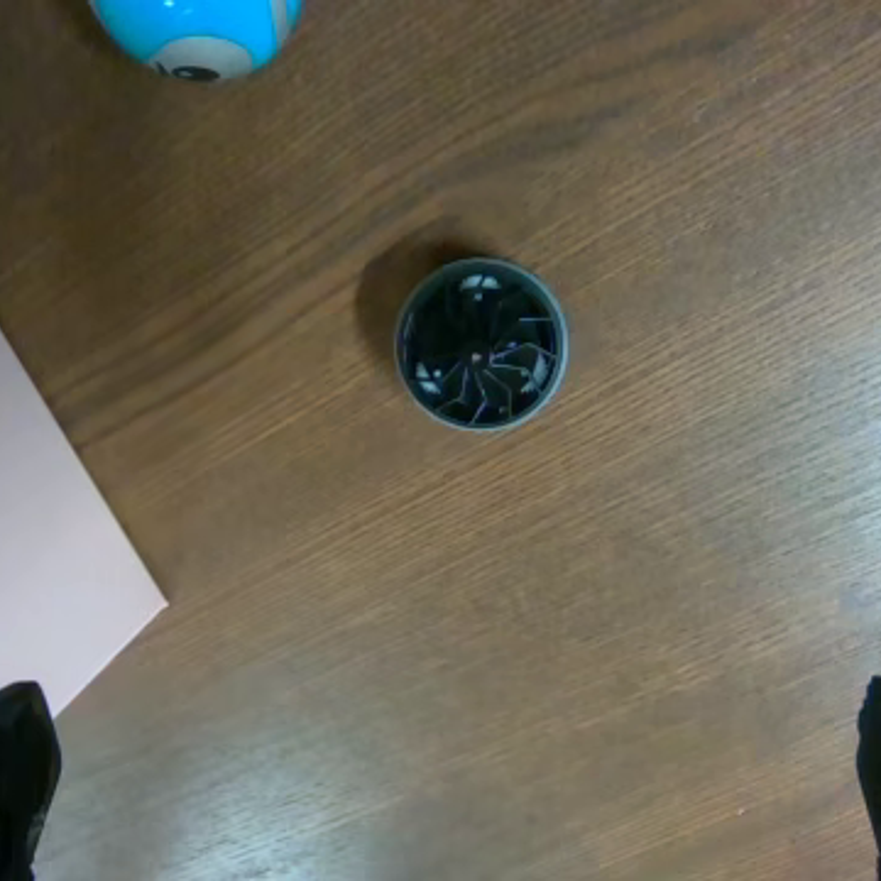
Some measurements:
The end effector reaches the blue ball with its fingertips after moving 6.0 centimetres to the left, 8.0 centimetres up and 15.6 centimetres forward.
